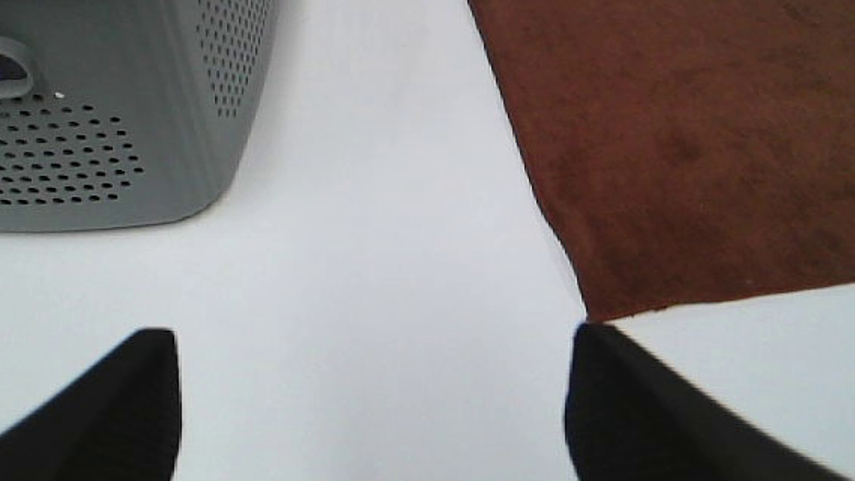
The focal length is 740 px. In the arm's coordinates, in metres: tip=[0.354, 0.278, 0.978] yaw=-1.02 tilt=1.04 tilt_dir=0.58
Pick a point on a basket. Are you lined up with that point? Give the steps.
Basket: at (90, 80)
Going straight down, the gripper lands: below the picture
Error right in the picture ≈ -0.131 m
Error up in the picture ≈ 0.198 m
Picture right, in the arm's axes = (cos(yaw), sin(yaw)) = (cos(-1.02), sin(-1.02)) = (0.523, -0.852)
Picture up, in the arm's axes = (-sin(yaw), cos(yaw)) = (0.852, 0.523)
Move = error right × picture right + error up × picture up = -0.131 × (0.523, -0.852) + 0.198 × (0.852, 0.523) = (0.100, 0.215) m
Target = tip + move = (0.354, 0.278) + (0.100, 0.215) = (0.454, 0.493) m
Distance to move = √(0.100² + 0.215²) = 0.237 m
Lined up (within 0.02 m)? 0.237 ≥ 0.02, so no
